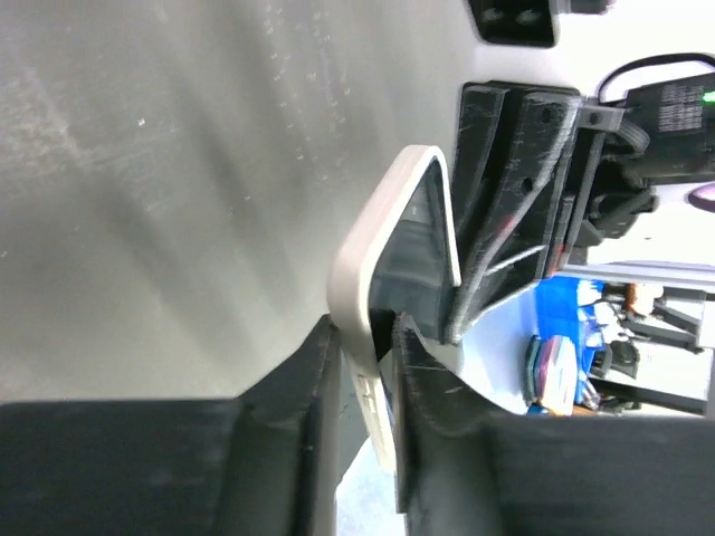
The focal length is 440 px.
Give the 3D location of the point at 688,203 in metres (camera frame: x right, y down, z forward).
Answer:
(0.223, -0.045, 0.296)

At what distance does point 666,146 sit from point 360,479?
0.346 metres

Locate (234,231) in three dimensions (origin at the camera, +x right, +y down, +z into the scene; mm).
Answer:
(-76, -22, 258)

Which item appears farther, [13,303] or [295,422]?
[13,303]

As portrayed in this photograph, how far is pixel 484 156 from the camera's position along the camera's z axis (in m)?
0.214

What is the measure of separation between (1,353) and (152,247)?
0.074m

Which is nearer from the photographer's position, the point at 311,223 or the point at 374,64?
the point at 311,223

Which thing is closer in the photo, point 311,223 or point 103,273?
point 103,273

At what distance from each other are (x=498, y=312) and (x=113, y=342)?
1.956 ft

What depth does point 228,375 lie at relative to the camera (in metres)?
0.265

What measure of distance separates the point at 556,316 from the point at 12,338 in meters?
0.884

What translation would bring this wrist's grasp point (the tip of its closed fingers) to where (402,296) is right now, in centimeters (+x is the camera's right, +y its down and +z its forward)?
(1.3, -0.9, 1.1)

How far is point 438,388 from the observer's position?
0.084 metres

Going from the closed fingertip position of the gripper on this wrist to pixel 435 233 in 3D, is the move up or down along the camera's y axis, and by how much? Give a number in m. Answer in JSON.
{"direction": "up", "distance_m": 0.032}

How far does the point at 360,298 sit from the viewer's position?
0.399ft

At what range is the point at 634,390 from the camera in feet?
16.507

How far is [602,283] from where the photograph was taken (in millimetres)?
997

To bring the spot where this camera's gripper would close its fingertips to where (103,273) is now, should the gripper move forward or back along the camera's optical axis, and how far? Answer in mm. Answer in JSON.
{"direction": "forward", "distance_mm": 50}

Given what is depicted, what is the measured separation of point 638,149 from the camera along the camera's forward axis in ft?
0.812

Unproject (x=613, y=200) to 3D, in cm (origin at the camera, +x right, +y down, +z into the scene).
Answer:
(17.7, -4.8, 30.5)

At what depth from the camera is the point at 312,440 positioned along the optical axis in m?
0.068

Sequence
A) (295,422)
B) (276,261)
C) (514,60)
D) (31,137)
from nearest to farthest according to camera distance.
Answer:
(295,422), (31,137), (276,261), (514,60)

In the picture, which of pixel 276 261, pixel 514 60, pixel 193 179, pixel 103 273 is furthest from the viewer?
pixel 514 60

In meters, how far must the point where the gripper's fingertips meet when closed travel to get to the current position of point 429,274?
0.039

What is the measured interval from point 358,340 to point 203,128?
0.545 feet

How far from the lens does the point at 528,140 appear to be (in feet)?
0.666

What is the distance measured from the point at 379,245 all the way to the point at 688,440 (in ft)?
0.315
